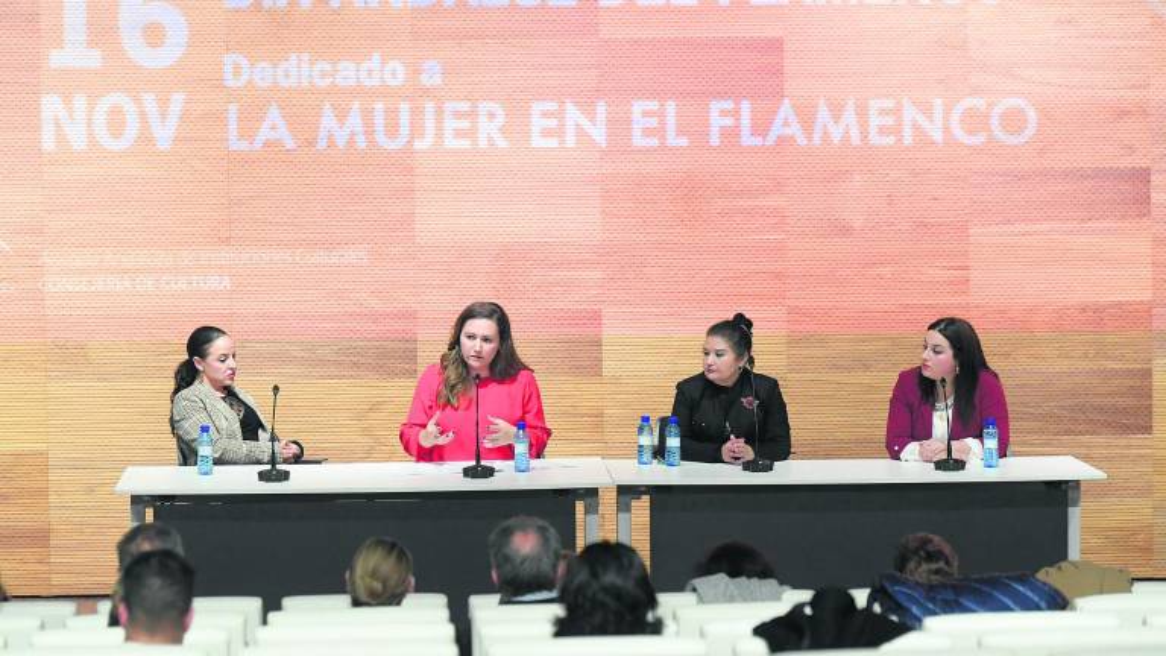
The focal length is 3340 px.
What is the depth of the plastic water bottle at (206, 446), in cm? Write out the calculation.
Edge pixels: (205, 423), (206, 475)
Physical size ~ 22.3 cm
Size in pixels = sqrt((206 - 205)**2 + (475 - 423)**2) = 52 px
Distance from the camera = focal length * physical size / size in pixels = 3340 * 22.3 / 52 = 1432.3 cm
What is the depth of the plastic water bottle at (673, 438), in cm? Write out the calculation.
Edge pixels: (673, 415), (671, 467)
Physical size ~ 22.5 cm
Size in pixels = sqrt((673 - 671)**2 + (467 - 415)**2) = 52 px
Distance from the camera = focal length * physical size / size in pixels = 3340 * 22.5 / 52 = 1445.2 cm
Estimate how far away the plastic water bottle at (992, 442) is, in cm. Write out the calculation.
Edge pixels: (990, 417), (991, 468)
Physical size ~ 22.3 cm
Size in pixels = sqrt((991 - 990)**2 + (468 - 417)**2) = 51 px
Distance from the camera = focal length * physical size / size in pixels = 3340 * 22.3 / 51 = 1460.4 cm
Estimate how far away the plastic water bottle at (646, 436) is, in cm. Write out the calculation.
Edge pixels: (646, 413), (645, 466)
Physical size ~ 23.3 cm
Size in pixels = sqrt((646 - 645)**2 + (466 - 413)**2) = 53 px
Distance from the camera = focal length * physical size / size in pixels = 3340 * 23.3 / 53 = 1468.3 cm
